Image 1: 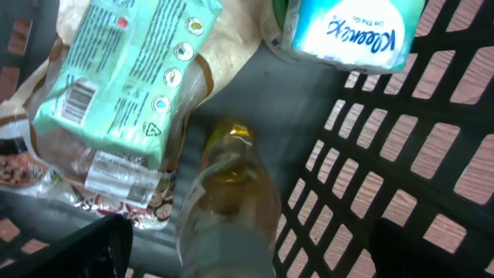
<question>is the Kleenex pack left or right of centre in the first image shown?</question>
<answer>right</answer>
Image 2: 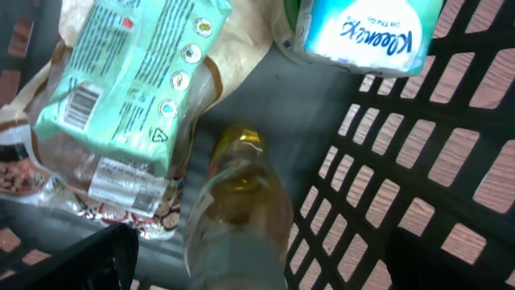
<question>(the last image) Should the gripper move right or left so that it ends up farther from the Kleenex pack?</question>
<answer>left</answer>
